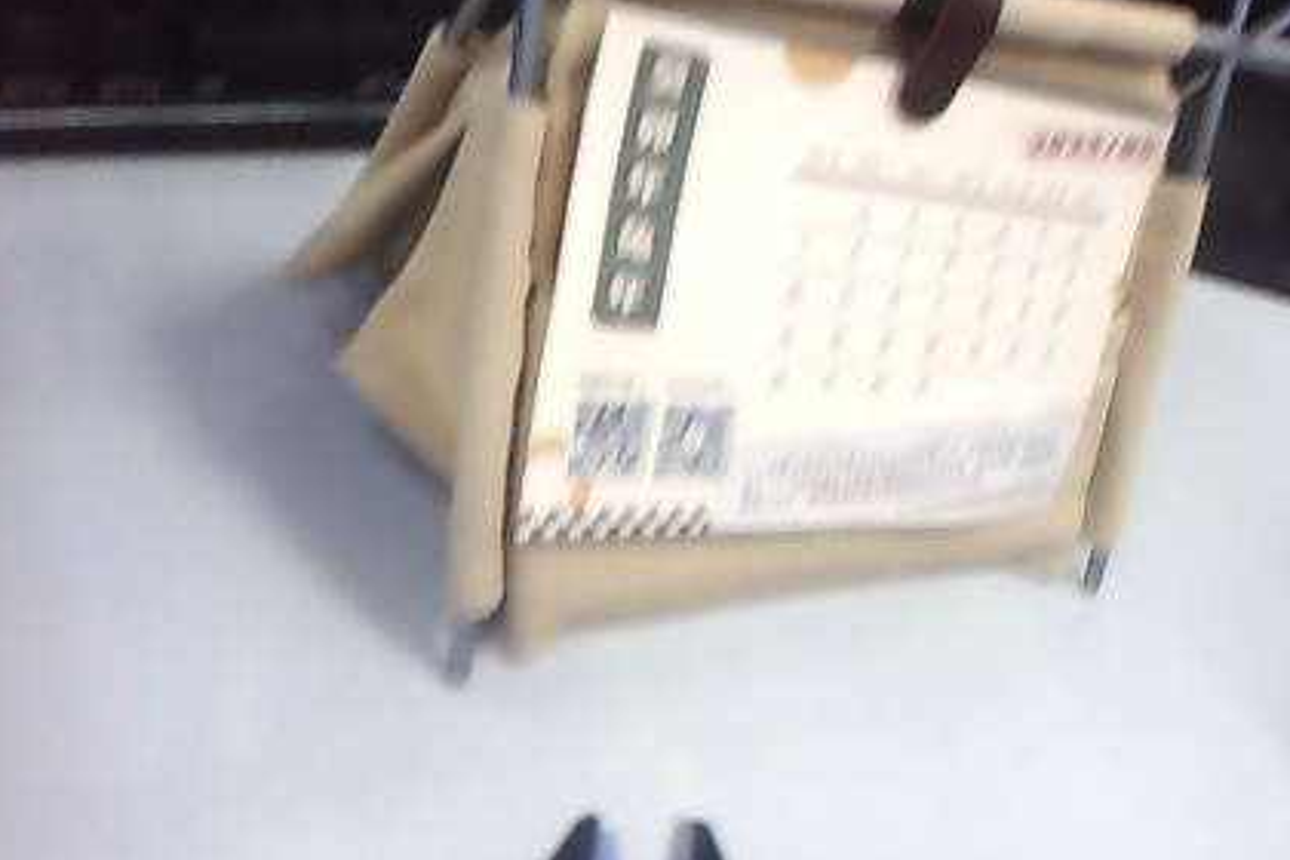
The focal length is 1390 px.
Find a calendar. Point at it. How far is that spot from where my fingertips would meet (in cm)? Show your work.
Where the fingertips would meet: pixel (642, 842), depth ≈ 9.5 cm
Calendar: pixel (830, 317), depth ≈ 32.3 cm
Ahead = object depth − fingertip depth = 32.3 − 9.5 = 22.8 cm
Right of the fingertips ≈ 2.1 cm
Down from the fingertips ≈ -3.0 cm
Distance = √(ahead² + right² + down²) = √(22.8² + 2.1² + (-3.0)²) = 23.1 cm
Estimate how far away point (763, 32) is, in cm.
29.4
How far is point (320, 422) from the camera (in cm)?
34.4
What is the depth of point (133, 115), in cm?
38.3
